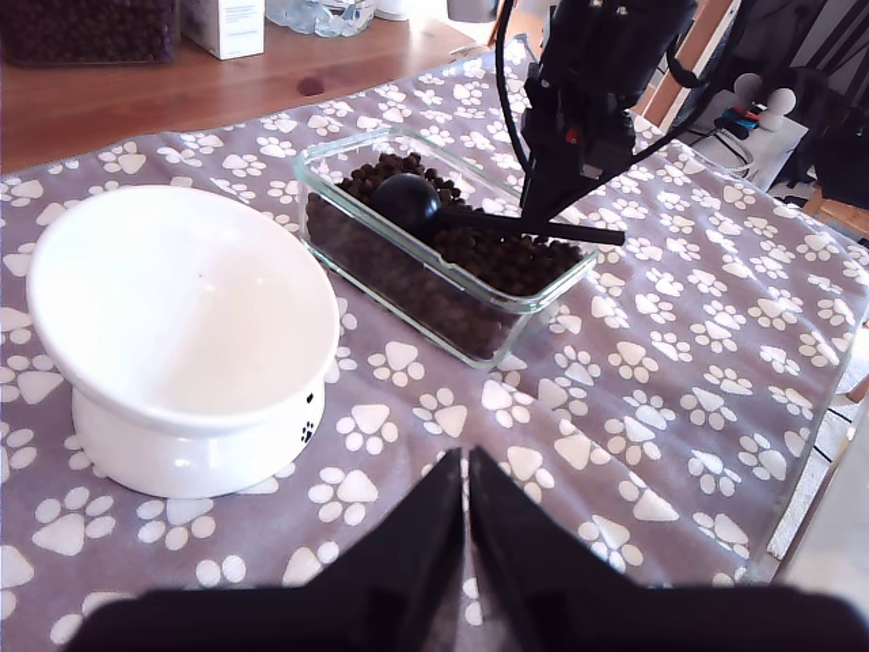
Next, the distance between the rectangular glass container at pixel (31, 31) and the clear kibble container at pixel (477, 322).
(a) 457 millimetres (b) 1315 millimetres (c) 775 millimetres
(a) 457 millimetres

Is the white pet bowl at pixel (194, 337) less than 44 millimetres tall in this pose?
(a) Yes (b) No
(b) No

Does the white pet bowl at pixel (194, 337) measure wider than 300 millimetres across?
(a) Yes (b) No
(b) No

